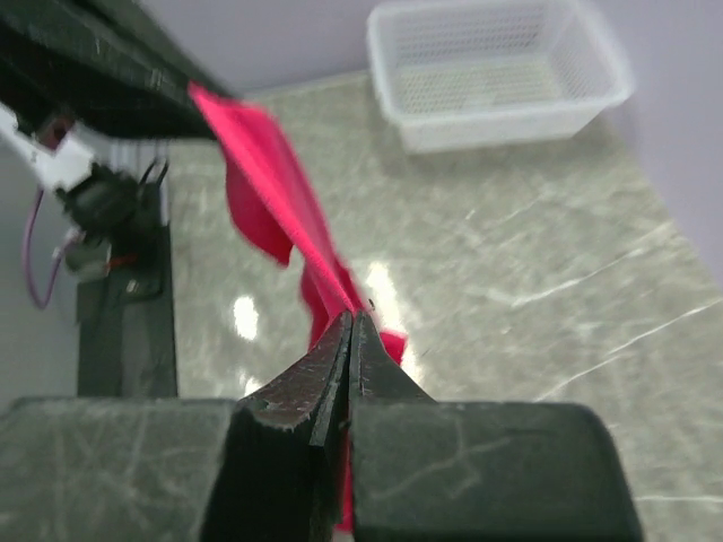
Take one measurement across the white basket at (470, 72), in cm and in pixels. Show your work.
Real size ~ 36.4 cm
Edges: (374, 80), (625, 55)
Apparent size = sqrt((625 - 374)**2 + (80 - 55)**2) = 252 px
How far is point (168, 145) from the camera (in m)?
0.730
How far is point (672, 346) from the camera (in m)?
0.544
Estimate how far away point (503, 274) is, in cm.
59.7
